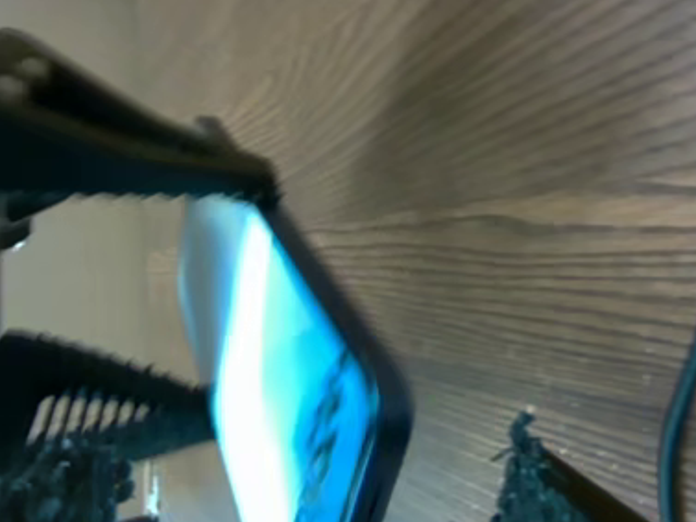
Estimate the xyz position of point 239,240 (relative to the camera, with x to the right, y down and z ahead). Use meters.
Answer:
(-0.029, -0.005, 0.158)

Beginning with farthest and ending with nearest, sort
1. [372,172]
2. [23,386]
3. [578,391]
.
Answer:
[372,172], [578,391], [23,386]

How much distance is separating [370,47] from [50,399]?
24.2 cm

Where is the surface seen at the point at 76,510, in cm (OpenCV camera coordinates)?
(-3.7, 3.4, 7.9)

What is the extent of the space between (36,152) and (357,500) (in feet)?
0.292

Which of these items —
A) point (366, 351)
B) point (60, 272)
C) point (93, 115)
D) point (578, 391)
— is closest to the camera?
point (366, 351)

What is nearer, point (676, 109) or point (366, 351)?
point (366, 351)

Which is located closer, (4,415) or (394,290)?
(4,415)

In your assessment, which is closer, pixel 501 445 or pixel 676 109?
pixel 676 109

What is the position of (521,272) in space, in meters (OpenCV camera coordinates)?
(0.069, 0.004, 0.245)

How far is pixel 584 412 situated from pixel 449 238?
9.6cm

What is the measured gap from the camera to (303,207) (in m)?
0.406

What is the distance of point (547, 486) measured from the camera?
0.264 feet

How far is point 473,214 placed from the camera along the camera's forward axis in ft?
0.876

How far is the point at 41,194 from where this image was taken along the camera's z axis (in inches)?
4.73

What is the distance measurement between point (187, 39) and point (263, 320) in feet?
1.886

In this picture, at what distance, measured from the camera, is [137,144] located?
13.0 centimetres

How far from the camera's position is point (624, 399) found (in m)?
0.209

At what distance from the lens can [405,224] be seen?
0.310 meters

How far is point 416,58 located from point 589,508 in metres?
0.260

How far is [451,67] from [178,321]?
1.697ft

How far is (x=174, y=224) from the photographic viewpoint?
2.309ft

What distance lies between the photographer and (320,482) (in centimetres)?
10.8
